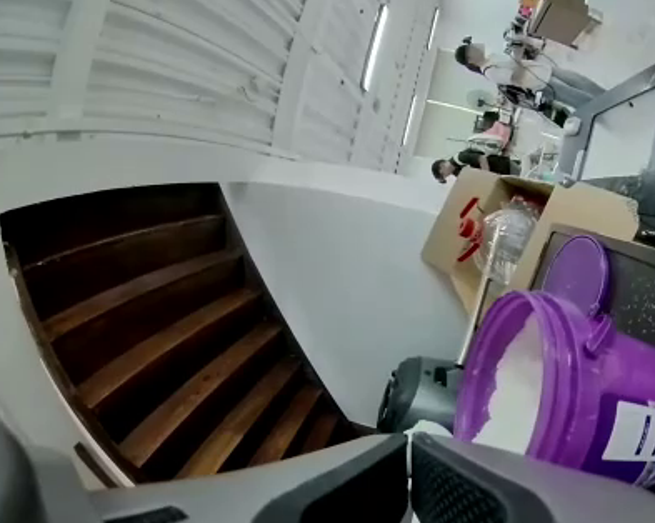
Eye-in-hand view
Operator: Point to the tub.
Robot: (585, 380)
